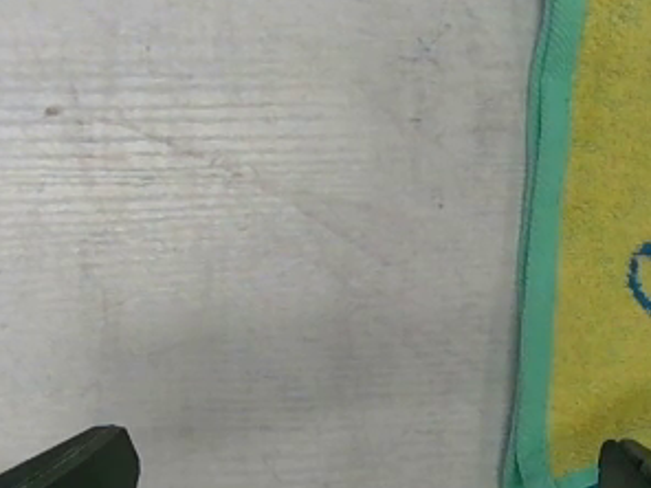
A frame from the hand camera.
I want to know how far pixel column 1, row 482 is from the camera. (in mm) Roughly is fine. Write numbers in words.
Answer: One hundred fifteen millimetres
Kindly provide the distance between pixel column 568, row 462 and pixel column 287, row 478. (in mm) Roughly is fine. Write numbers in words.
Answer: Eighty-nine millimetres
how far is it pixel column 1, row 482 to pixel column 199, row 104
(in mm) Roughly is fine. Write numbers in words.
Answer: One hundred fifty-eight millimetres
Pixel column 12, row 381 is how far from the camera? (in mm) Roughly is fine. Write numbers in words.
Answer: Two hundred forty-five millimetres
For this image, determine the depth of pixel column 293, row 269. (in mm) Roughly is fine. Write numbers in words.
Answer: Two hundred fifty-eight millimetres
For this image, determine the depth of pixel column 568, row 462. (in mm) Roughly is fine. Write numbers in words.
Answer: Two hundred sixty-three millimetres
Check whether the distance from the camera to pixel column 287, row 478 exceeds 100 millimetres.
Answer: Yes
